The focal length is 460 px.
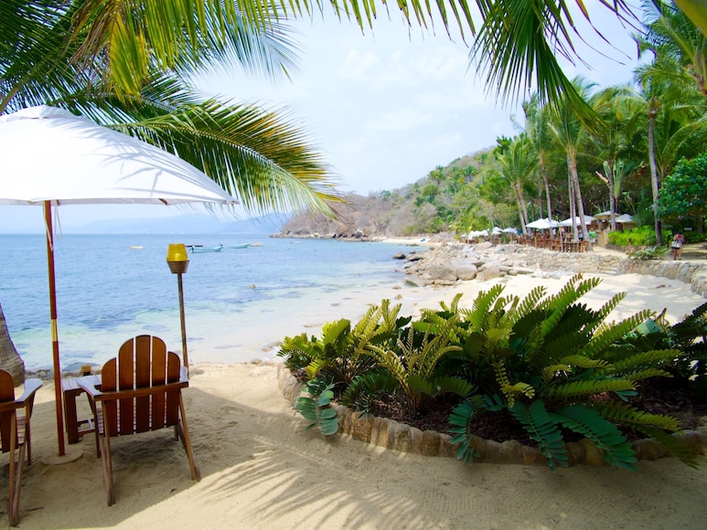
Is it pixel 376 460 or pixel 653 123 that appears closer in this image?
pixel 376 460

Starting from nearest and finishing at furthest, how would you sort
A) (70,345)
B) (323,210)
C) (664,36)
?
(323,210) → (70,345) → (664,36)

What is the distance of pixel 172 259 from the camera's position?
185 inches

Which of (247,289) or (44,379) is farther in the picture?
(247,289)

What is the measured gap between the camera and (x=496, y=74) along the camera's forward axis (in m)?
2.20

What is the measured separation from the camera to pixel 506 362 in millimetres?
3274

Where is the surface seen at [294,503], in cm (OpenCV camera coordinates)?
(-33, 133, 255)

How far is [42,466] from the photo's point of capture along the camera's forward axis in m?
2.86

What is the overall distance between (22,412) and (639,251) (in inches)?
685

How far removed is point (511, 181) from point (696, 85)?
20.6 m

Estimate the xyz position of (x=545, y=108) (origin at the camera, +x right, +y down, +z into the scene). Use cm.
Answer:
(100, -83, 255)

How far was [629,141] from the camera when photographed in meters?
23.9

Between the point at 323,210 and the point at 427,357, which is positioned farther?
the point at 323,210

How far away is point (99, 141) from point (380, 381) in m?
2.56

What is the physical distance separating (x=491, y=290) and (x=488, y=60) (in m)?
1.99

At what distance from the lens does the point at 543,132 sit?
85.8 feet

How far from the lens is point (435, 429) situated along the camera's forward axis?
3.20m

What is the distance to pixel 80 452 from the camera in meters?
3.06

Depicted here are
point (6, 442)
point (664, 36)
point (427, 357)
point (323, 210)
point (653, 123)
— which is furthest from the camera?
point (653, 123)

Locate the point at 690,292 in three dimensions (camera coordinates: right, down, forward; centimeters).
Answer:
(711, 59, 1061)

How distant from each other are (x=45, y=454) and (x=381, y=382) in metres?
2.41

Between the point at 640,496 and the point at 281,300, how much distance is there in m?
14.3

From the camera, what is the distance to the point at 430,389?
3.12m
